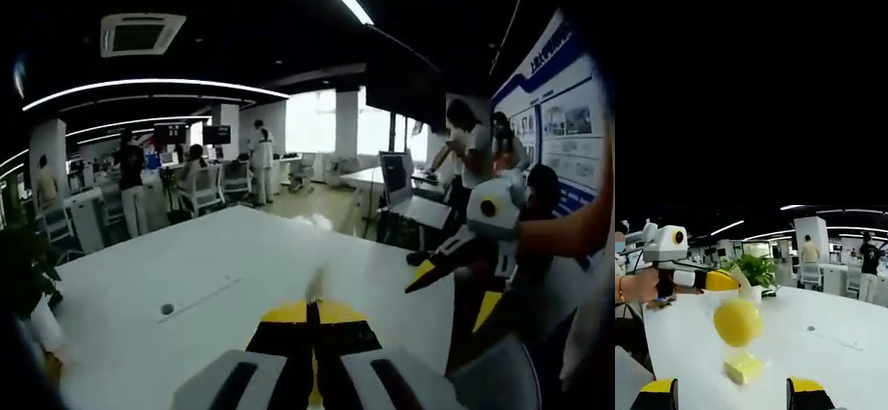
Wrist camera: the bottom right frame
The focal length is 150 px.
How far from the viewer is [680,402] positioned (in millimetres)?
291

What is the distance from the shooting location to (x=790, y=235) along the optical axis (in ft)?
17.704

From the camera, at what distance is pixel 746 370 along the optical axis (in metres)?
0.358

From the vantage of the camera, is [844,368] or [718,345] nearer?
[844,368]

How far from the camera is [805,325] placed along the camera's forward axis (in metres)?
0.635

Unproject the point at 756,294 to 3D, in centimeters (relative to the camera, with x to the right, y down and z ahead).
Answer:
(3.3, -8.4, 91.2)

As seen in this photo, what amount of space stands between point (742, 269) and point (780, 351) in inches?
20.83

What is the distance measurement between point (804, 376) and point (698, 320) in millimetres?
651

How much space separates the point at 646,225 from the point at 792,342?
1.810 ft

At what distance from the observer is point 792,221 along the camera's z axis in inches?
202.72

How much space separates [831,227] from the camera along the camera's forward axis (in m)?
4.933

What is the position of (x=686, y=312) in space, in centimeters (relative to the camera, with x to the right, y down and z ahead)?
(-45.7, 2.9, 96.6)

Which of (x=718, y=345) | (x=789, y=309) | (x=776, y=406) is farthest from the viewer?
(x=789, y=309)

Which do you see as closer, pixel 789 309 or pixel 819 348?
pixel 819 348

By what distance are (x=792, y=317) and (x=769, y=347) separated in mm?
282

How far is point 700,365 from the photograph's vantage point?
440mm

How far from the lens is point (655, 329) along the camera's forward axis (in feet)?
2.408

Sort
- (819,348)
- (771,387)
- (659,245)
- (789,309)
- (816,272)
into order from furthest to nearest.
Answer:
(816,272), (789,309), (819,348), (771,387), (659,245)

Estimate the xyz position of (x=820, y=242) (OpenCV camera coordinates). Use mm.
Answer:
(2638, -2415, 4667)

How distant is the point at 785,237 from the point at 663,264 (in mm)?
6167

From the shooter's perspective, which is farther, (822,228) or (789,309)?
(822,228)

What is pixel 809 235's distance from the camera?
4774 mm

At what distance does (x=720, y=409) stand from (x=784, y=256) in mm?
6105
